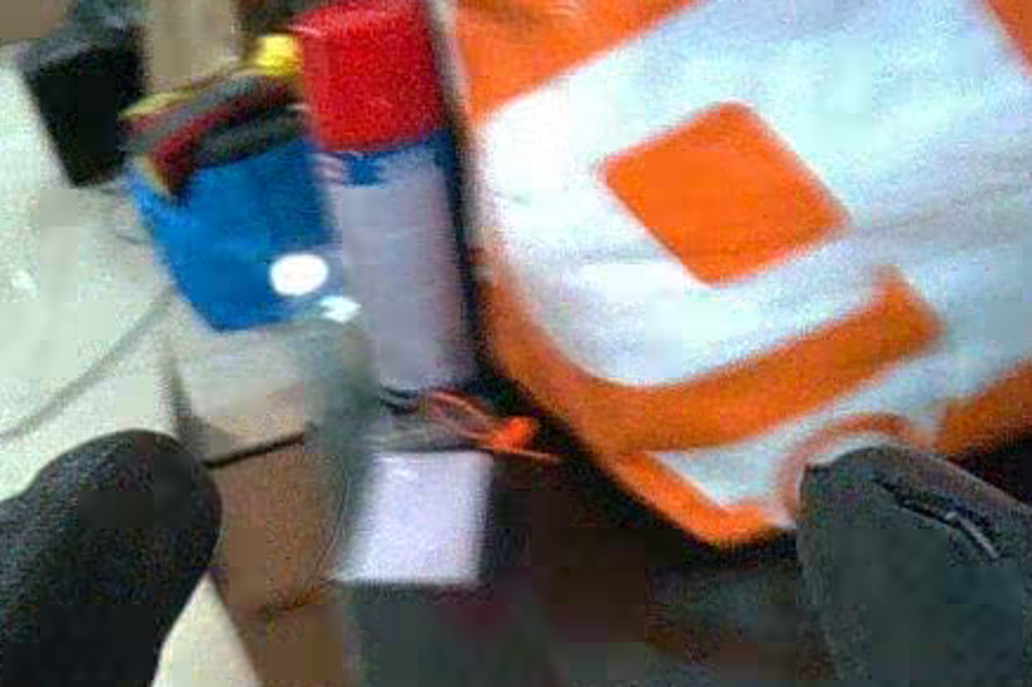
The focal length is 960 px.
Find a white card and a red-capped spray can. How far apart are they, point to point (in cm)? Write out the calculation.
White card: at (421, 525), depth ≈ 43.9 cm
Red-capped spray can: at (381, 204), depth ≈ 43.3 cm
Difference in the image plane ≈ 14.7 cm
Depth difference = 43.9 − 43.3 = 0.6 cm
Distance = √(difference in the image plane² + depth difference²) = √(14.7² + 0.6²) = 14.7 cm
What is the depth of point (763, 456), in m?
0.366
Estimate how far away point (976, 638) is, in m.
0.071
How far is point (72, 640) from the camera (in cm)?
7.2
